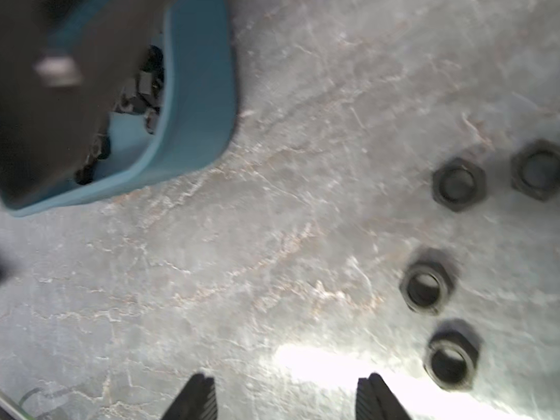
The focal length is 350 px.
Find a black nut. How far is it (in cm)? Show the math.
Location: (543, 164)
Edges: (541, 139), (544, 200)
Span in pixels = √((544 − 541)² + (200 − 139)²) = 61 px
Physical span ≈ 2.2 cm
Distance = focal length × physical span / span in pixels = 350 × 2.2 / 61 = 12.6 cm
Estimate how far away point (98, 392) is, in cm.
32.6
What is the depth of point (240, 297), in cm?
22.9
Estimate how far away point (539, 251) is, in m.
0.142
